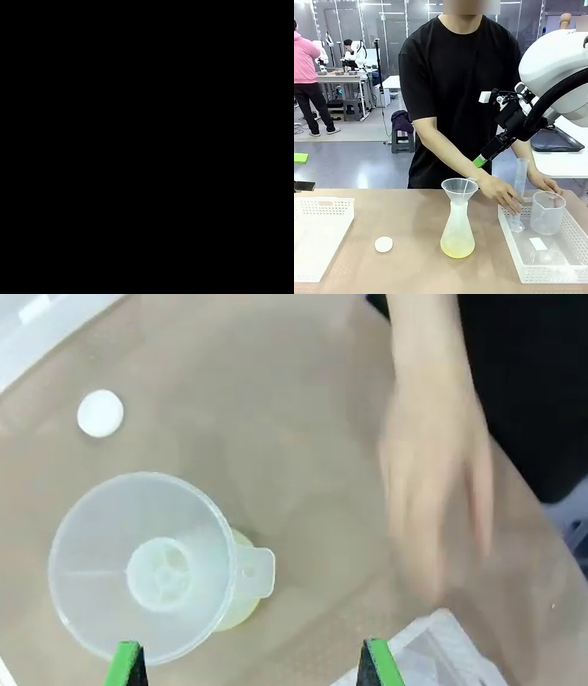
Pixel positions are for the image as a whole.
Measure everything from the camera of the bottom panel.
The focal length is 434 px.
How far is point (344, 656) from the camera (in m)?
0.404
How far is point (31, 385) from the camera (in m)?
0.489
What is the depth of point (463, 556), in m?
0.397
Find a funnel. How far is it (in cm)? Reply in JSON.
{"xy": [152, 570], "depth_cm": 26.9}
